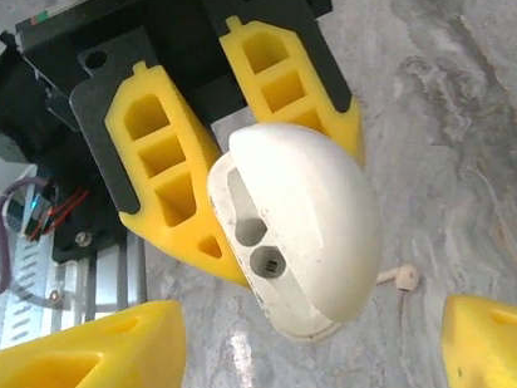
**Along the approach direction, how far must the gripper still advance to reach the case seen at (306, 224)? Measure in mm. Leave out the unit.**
6

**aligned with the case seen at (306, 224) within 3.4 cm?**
Yes

